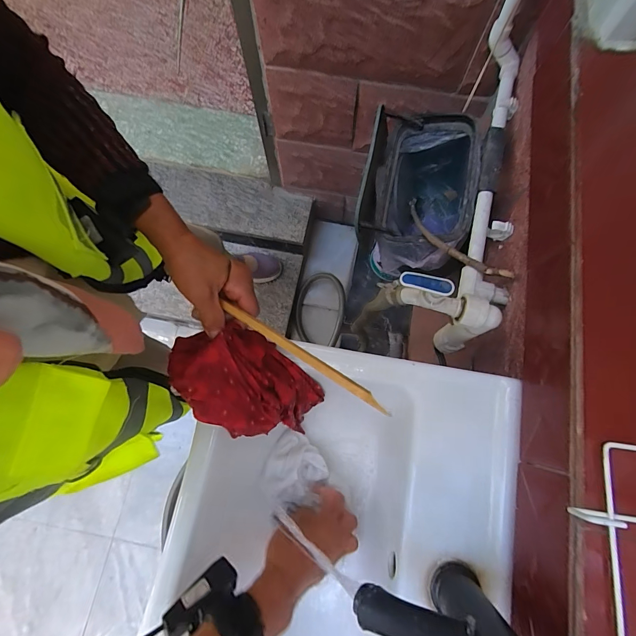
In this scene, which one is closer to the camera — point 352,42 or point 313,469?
point 313,469

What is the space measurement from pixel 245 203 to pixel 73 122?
89.0 cm

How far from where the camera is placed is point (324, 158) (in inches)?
38.29

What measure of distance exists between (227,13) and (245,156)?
728mm

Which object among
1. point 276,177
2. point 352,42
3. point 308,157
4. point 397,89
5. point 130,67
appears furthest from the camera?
point 130,67

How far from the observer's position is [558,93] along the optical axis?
39.9cm

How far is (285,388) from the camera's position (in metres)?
0.39

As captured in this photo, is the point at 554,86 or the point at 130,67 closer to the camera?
the point at 554,86

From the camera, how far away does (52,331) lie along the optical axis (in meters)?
0.23

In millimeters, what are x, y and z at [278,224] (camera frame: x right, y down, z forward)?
(-126, -305, 1137)

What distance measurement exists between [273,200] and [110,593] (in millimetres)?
1269

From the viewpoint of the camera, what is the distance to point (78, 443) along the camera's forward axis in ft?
0.90

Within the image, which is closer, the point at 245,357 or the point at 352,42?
the point at 245,357

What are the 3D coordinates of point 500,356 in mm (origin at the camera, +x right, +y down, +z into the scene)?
(248, 52, 473)

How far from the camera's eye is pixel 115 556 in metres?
1.06

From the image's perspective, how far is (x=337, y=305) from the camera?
119.7 cm

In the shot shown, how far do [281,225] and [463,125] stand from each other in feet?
2.10

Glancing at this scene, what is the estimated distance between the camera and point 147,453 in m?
0.42

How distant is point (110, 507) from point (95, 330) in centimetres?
109.0

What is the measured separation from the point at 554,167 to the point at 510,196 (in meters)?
0.21

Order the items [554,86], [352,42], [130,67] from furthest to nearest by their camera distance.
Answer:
[130,67]
[352,42]
[554,86]

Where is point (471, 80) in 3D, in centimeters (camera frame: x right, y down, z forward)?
(29.8, -46.0, 66.5)

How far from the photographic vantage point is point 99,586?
3.424 feet
